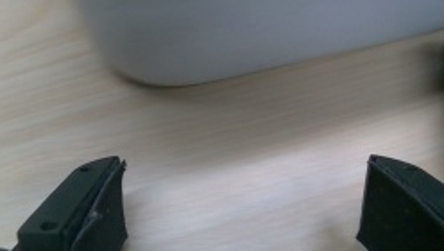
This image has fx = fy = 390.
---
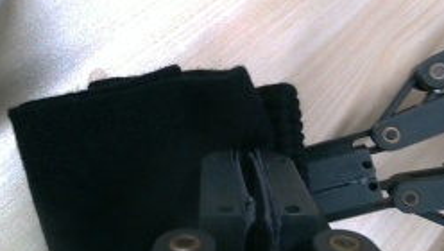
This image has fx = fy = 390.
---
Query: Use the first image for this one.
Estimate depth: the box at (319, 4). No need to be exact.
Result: ~10 centimeters
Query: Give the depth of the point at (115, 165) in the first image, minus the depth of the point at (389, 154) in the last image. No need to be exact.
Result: -10 centimeters
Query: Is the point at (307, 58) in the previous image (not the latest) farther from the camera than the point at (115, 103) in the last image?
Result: yes
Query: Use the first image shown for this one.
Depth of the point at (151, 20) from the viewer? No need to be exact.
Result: ~9 centimeters
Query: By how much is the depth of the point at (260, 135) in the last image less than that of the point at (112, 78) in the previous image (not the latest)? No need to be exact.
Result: 3 centimeters
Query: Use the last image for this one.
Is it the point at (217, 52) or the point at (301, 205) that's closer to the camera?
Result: the point at (301, 205)
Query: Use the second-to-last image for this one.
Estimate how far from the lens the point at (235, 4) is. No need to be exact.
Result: ~9 centimeters
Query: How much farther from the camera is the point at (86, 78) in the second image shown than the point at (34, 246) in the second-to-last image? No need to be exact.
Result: 7 centimeters
